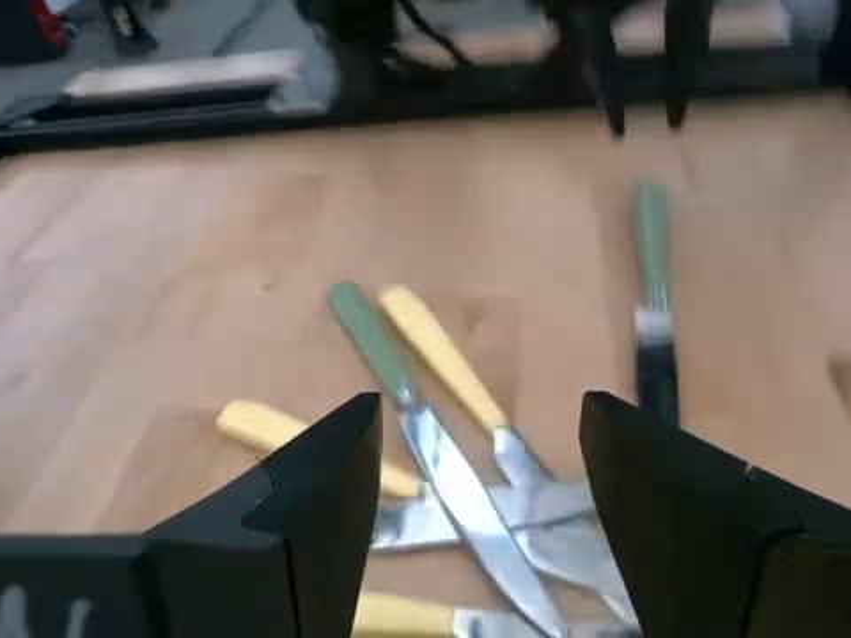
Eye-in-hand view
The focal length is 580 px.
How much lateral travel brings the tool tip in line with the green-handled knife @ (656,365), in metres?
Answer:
right: 0.096 metres
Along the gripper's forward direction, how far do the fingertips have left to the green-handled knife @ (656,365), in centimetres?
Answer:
15.1 centimetres
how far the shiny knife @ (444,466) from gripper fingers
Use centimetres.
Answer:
14.0 centimetres
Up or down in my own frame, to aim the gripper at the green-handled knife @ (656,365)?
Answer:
down
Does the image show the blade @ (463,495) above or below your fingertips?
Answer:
below
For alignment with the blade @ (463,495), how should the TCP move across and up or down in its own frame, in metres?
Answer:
right: 0.003 metres; down: 0.089 metres
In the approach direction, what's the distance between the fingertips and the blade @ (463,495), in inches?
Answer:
3.9 inches
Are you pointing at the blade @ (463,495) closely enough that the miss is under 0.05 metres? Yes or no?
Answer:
no
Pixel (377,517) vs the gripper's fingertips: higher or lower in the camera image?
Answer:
lower
